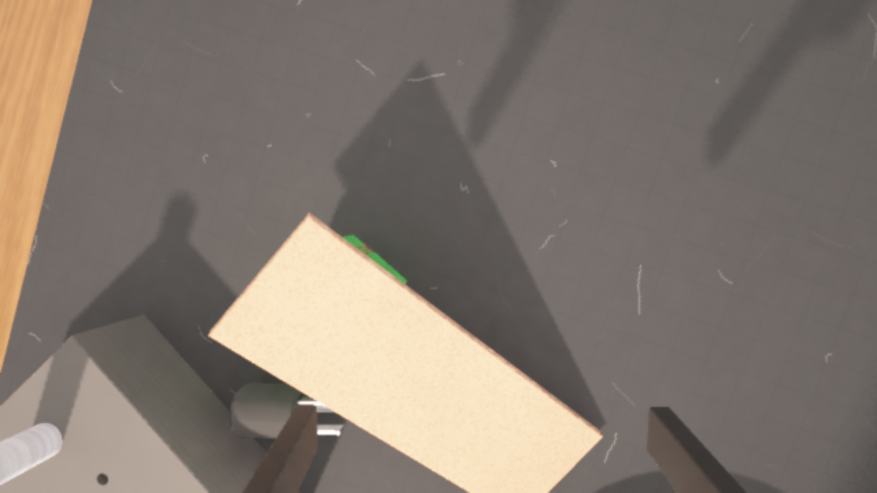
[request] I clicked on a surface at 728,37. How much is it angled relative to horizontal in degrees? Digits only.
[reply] 0
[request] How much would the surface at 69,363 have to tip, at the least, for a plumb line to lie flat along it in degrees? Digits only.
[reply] 90
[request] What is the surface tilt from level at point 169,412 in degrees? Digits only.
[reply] 90
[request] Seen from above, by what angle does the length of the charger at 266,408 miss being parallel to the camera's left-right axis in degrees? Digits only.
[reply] 1
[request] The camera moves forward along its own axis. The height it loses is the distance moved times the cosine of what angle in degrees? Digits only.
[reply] 7
